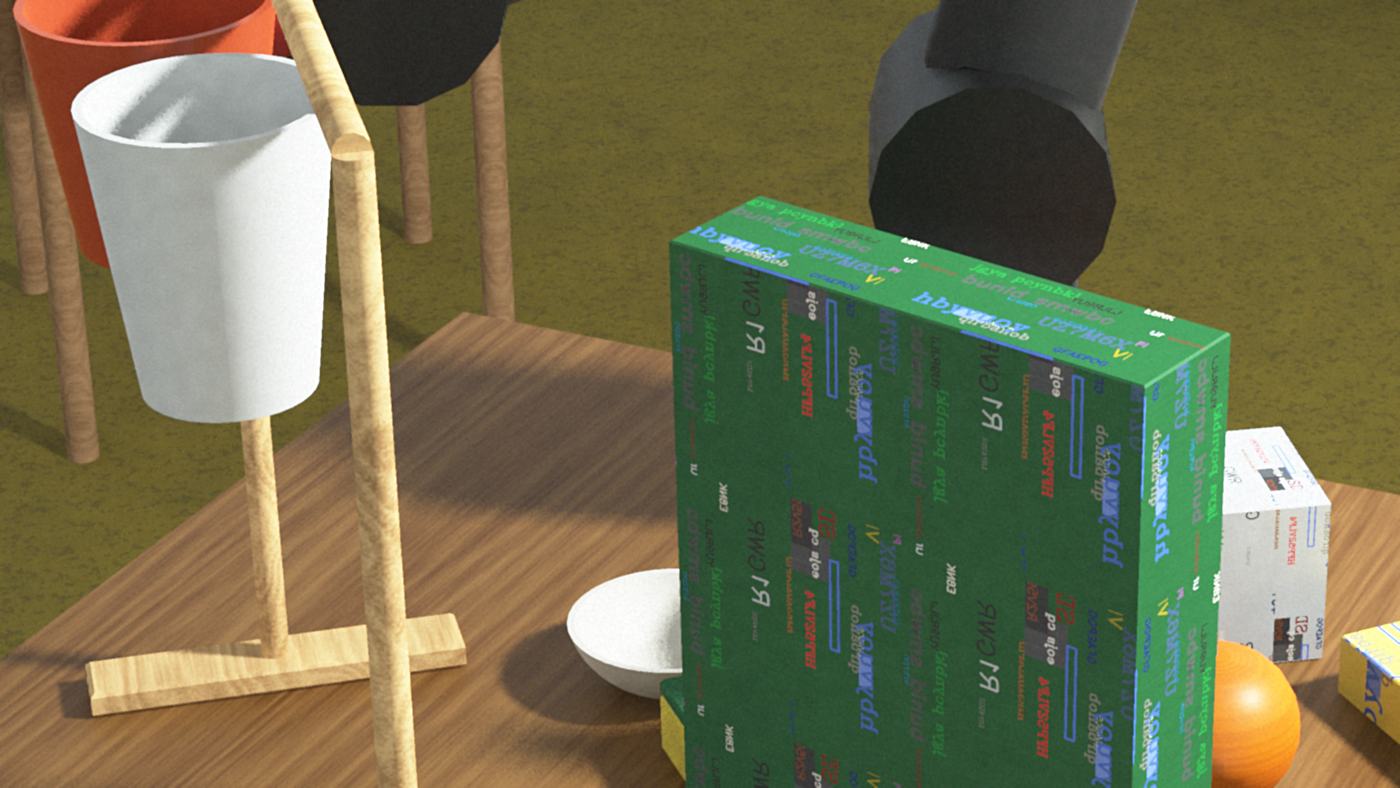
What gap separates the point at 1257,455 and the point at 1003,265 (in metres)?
0.136

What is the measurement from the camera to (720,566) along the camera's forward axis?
133.0 cm

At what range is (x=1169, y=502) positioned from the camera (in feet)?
3.948

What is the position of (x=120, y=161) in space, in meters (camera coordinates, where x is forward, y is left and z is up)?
(1.079, 0.173, 0.069)

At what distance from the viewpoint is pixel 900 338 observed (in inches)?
48.48

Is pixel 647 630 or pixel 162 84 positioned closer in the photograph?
pixel 162 84

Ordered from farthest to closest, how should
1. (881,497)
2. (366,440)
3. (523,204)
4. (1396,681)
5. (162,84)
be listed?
1. (523,204)
2. (1396,681)
3. (881,497)
4. (162,84)
5. (366,440)

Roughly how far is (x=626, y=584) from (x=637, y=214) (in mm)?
2099

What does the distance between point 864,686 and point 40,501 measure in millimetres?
1919

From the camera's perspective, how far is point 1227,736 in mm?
1406

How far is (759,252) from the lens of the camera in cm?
127.5

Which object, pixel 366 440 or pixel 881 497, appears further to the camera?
pixel 881 497

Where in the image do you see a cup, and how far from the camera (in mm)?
(212, 228), 1085 mm

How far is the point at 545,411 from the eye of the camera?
178.4 centimetres

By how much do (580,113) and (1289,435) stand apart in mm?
1036

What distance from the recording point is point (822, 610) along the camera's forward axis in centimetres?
130.3

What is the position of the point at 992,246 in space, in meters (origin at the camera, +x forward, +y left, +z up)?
(1.565, -0.126, 0.064)

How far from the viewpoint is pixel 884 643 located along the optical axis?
4.228ft
